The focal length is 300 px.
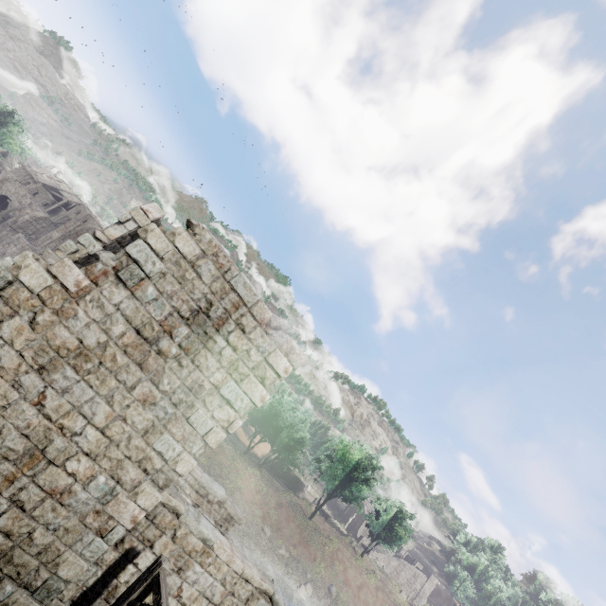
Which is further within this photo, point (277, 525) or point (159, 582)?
point (277, 525)

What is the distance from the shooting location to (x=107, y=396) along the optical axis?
5945mm

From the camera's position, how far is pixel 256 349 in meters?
7.16

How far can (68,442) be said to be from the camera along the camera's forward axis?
569 centimetres

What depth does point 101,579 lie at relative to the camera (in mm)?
6848

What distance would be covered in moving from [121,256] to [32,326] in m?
1.94

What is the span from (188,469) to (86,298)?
4.08 m

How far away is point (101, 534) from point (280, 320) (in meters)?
5.50

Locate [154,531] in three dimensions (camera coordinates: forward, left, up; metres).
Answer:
(7.29, 3.56, -5.50)

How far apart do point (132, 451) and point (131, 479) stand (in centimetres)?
57

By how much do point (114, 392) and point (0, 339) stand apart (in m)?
2.05

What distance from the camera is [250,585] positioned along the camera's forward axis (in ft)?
27.0

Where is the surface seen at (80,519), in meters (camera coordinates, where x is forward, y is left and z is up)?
(5.76, 4.24, -4.11)

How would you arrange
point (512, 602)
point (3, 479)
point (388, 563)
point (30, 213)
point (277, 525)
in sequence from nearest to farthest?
point (3, 479), point (277, 525), point (30, 213), point (388, 563), point (512, 602)

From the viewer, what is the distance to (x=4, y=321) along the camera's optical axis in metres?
5.32

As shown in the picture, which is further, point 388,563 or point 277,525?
point 388,563

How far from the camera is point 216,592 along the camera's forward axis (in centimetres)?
786

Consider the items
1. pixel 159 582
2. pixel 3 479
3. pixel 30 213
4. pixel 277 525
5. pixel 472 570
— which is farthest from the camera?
pixel 472 570

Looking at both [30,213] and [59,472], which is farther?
[30,213]

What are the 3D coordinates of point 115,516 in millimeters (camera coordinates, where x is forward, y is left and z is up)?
(5941, 3686, -4187)

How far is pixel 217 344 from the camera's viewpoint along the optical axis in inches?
268

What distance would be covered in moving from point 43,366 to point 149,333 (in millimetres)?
1813

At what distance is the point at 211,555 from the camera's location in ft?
25.6
